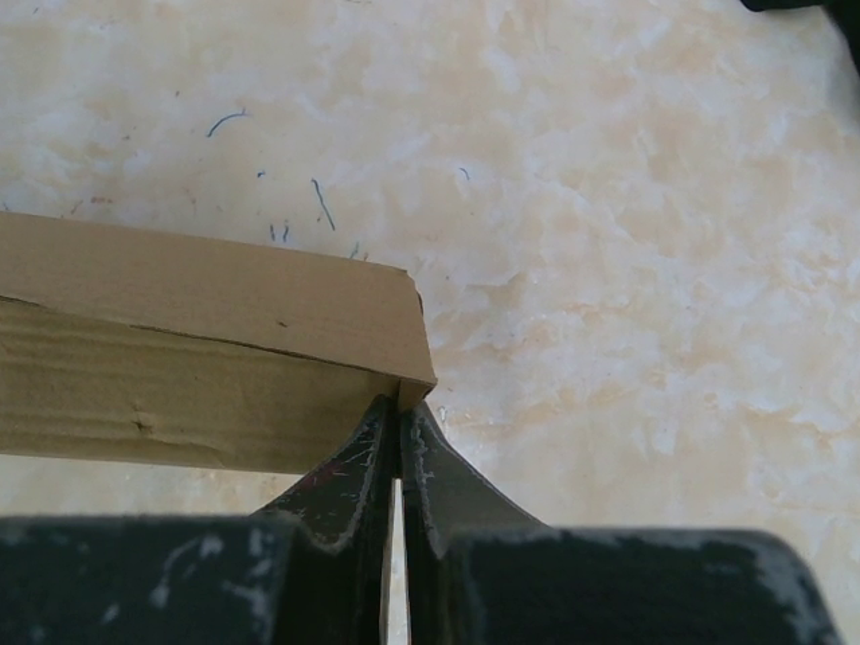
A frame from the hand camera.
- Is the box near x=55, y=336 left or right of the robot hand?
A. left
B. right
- A
